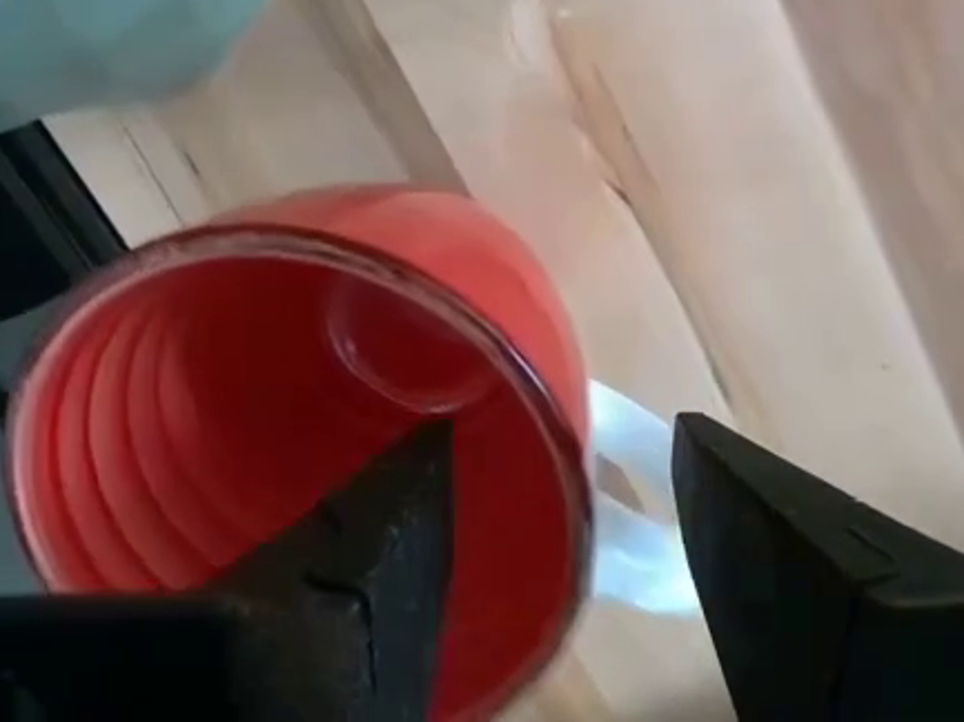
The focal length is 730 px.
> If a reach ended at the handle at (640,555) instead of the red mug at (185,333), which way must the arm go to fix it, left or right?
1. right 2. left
2
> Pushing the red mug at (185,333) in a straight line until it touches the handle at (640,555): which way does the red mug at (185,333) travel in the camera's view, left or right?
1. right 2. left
1
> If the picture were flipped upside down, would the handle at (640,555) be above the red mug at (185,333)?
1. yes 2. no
1
